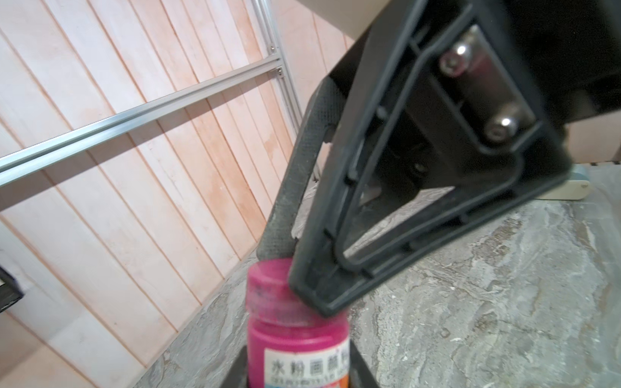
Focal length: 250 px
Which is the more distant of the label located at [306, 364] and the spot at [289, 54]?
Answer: the spot at [289, 54]
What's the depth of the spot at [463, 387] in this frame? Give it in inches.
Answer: ~11 in
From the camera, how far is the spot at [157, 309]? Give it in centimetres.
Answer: ~48 cm
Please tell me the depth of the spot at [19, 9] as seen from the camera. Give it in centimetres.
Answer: ~35 cm
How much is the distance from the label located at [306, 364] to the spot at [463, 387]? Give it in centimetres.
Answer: ~32 cm
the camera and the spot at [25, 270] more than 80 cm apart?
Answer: nope
